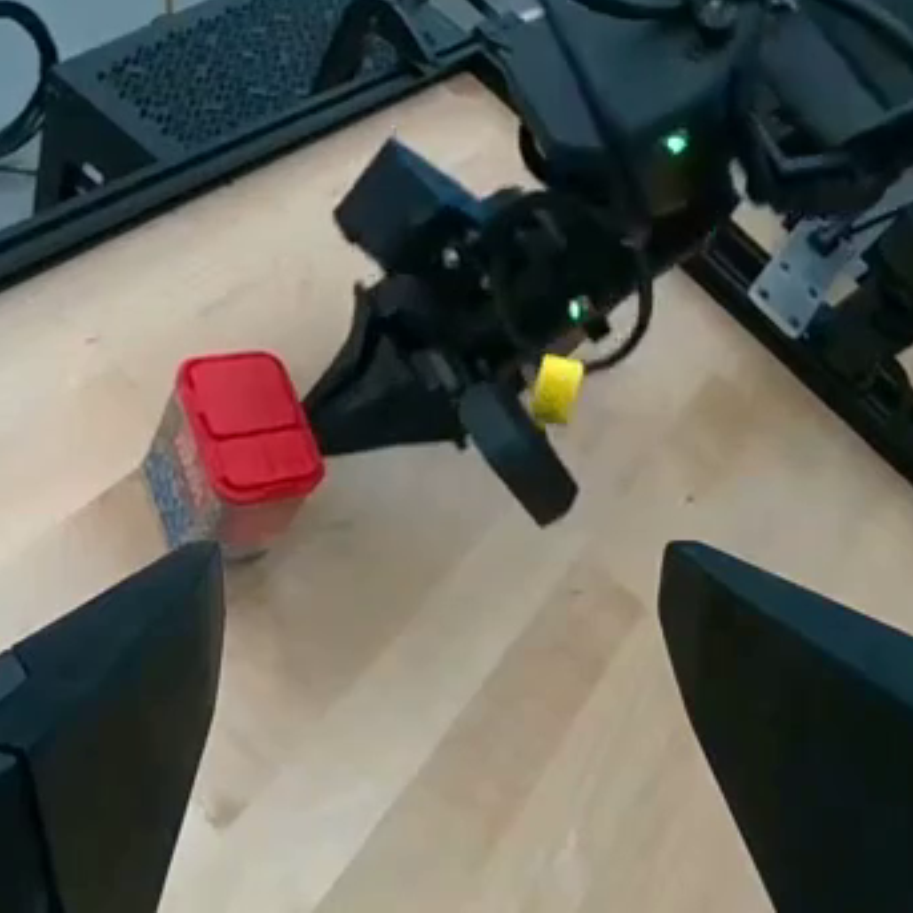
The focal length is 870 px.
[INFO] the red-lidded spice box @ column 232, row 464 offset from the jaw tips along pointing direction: 7.9 in
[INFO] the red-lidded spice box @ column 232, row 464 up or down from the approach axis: down
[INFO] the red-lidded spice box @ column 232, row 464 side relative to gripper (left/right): left
